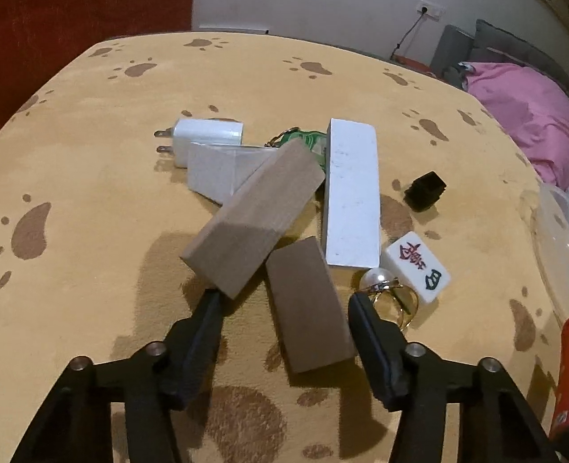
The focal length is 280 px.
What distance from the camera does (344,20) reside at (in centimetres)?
123.3

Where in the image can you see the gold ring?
(395,301)

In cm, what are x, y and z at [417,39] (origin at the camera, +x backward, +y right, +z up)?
(-128.4, 84.9, 121.2)

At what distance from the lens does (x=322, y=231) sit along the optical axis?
151 millimetres

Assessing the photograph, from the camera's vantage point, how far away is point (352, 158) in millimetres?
153

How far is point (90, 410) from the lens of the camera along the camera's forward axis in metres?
0.05

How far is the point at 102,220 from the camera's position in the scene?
0.454ft

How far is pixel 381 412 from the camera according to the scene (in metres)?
0.11

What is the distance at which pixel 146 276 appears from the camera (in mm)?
126

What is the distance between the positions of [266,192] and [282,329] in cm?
6.4

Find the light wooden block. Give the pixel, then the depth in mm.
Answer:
(255, 225), 127 mm

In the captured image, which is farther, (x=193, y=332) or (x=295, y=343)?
(x=295, y=343)

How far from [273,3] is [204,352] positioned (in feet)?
5.52

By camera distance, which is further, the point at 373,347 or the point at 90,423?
the point at 373,347

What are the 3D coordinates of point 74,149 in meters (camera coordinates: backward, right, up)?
(-0.167, -0.169, 0.065)

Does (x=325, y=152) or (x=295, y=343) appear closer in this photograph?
(x=295, y=343)

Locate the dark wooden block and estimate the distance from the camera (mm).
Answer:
(308, 310), 117 mm

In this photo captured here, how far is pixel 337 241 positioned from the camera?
0.457 feet

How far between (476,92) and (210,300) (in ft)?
5.55

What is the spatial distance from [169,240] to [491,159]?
37.5 centimetres
